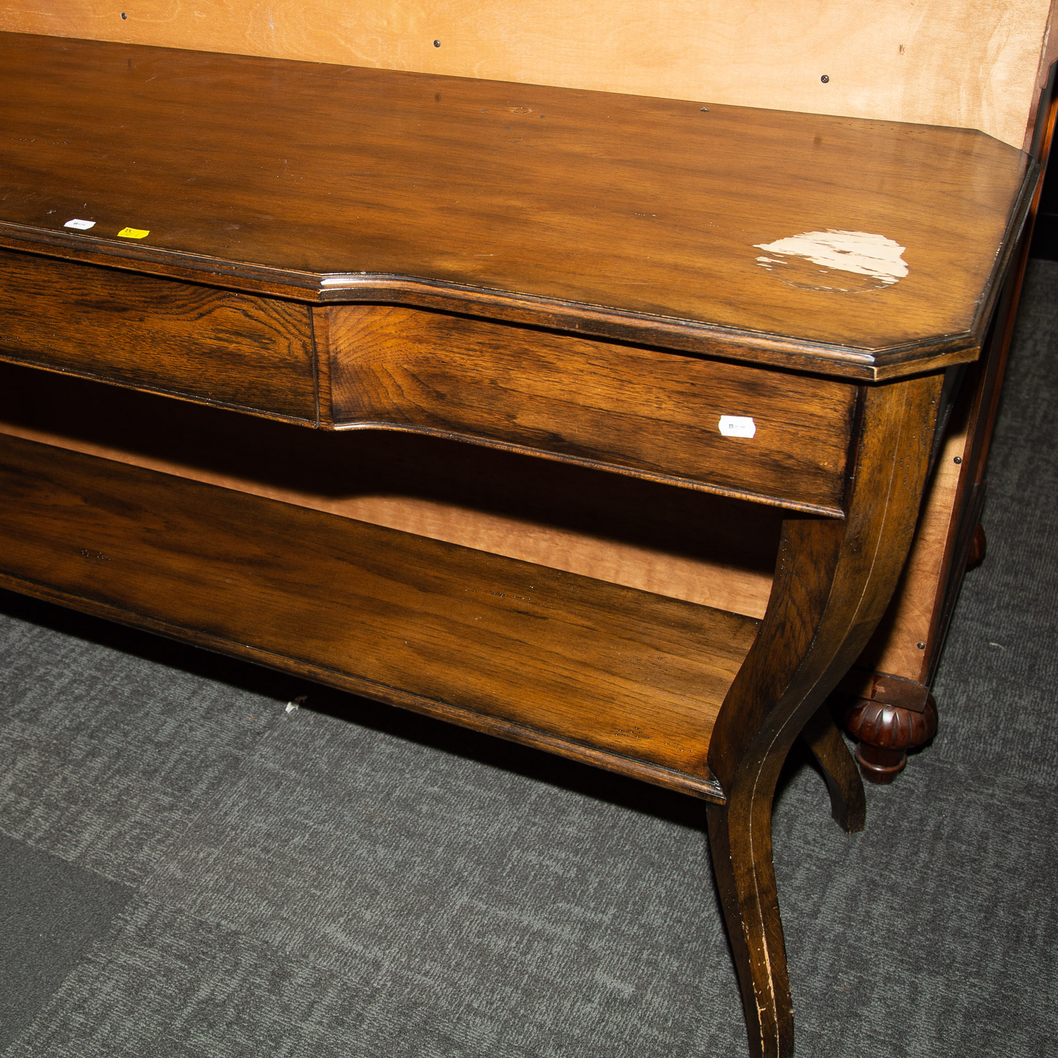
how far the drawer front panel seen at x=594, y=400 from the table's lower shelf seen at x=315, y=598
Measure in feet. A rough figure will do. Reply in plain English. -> They're about 2 ft apart.
